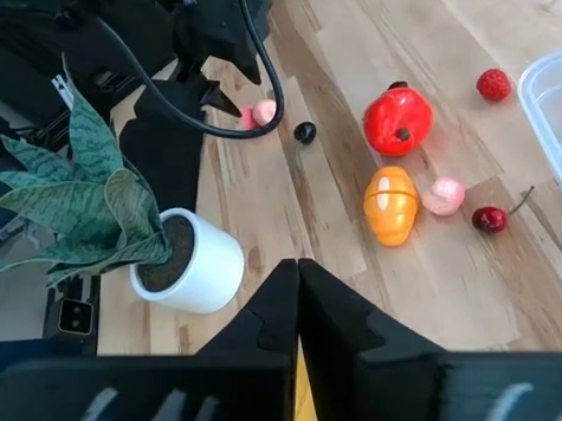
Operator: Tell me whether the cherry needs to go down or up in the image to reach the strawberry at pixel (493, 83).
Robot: up
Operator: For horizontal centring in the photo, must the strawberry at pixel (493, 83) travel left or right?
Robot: left
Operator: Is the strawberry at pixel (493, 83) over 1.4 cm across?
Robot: Yep.
